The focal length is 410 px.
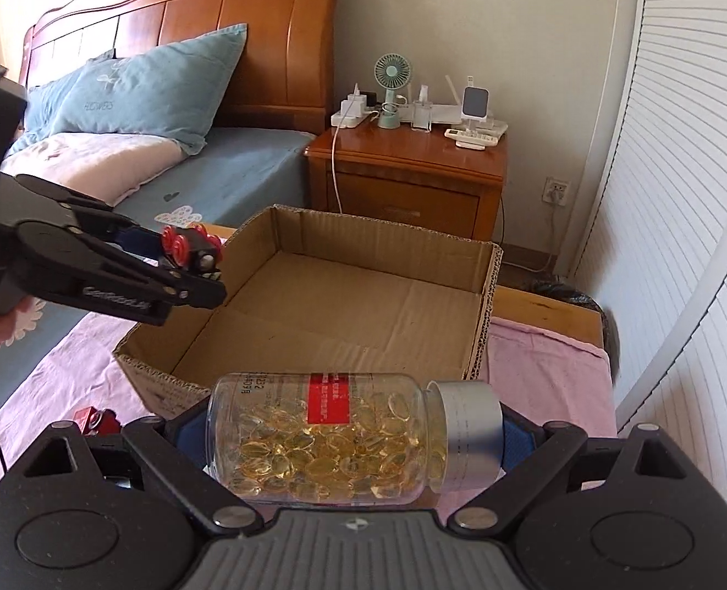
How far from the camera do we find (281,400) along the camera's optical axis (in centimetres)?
10.6

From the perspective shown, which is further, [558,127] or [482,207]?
[558,127]

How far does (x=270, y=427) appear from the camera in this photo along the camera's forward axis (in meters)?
0.102

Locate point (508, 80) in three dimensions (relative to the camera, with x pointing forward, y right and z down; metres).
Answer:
(1.023, 0.424, -0.627)

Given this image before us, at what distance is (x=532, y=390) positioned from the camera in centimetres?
33.7

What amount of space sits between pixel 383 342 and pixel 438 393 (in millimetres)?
250

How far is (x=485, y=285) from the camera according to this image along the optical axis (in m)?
0.391

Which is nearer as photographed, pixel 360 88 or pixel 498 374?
pixel 498 374

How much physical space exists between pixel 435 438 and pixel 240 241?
33.8cm

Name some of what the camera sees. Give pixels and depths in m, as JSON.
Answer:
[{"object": "pink cloth", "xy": [545, 360], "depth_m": 0.360}, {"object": "red toy train", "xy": [94, 418], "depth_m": 0.263}]

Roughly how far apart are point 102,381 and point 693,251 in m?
0.828

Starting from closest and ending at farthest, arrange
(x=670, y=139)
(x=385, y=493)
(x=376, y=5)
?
(x=385, y=493)
(x=670, y=139)
(x=376, y=5)

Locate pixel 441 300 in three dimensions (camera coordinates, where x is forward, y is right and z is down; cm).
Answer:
(41.0, 7.9, 0.5)

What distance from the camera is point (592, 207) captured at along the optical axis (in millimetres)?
1143

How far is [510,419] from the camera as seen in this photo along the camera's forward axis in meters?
0.108

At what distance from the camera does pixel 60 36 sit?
1157 millimetres

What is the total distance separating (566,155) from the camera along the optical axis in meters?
1.106

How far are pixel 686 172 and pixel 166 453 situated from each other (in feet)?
2.693
